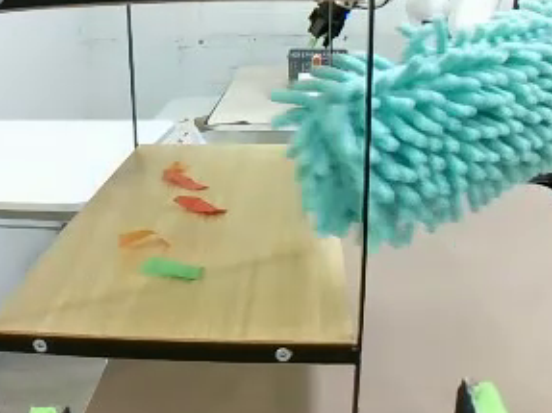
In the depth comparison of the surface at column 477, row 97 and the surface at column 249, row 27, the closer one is the surface at column 477, row 97.
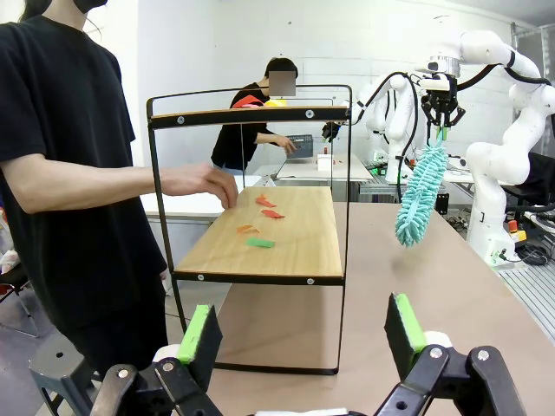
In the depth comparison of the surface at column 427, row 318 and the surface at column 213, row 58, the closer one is the surface at column 427, row 318.
